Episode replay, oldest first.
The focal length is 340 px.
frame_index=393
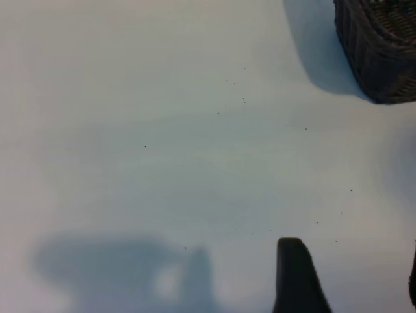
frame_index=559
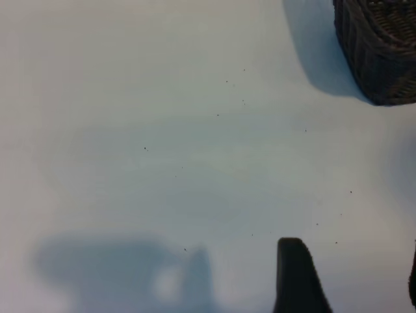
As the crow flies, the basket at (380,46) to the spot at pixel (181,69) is 254 millimeters.
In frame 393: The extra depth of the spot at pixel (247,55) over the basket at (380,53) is 125 millimeters.
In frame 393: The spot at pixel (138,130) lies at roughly 428 millimeters from the camera.
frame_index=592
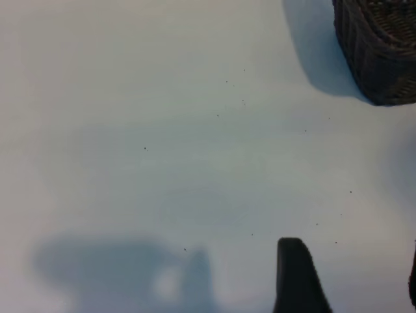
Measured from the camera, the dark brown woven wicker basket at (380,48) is 360 millimeters away.
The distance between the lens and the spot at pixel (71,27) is 524 millimeters.
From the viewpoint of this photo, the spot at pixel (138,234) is 365 millimeters away.
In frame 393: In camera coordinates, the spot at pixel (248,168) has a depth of 402 millimeters.
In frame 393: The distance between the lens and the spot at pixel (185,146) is 417 millimeters.
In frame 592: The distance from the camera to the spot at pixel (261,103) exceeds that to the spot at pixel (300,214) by 76 millimeters.
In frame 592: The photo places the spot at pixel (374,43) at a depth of 364 millimeters.
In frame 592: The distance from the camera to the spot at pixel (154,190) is 390 millimeters.
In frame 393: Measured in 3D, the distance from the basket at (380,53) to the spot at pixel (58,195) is 392 millimeters.
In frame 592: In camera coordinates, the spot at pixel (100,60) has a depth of 490 millimeters.
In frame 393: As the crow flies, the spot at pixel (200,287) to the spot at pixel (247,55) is 321 millimeters.
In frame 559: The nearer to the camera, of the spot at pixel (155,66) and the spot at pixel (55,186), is the spot at pixel (55,186).
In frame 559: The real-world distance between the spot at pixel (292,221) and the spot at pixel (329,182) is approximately 66 millimeters.
